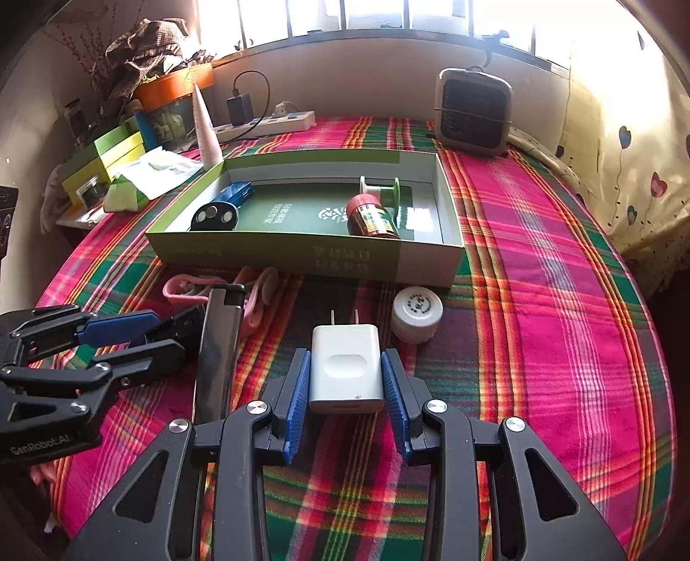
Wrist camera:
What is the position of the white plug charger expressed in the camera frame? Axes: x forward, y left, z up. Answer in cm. (11.3, -0.1, -3.4)
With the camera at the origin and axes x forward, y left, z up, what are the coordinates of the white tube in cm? (29.0, 19.3, 22.7)
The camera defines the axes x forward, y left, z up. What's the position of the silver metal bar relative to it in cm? (12.1, 6.3, -2.8)
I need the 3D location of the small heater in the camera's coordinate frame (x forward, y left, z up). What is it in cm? (28.3, -18.9, 25.3)
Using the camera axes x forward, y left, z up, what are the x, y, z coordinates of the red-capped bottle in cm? (16.2, -1.7, 4.5)
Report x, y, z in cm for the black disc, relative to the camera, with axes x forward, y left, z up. (19.9, 10.7, 6.1)
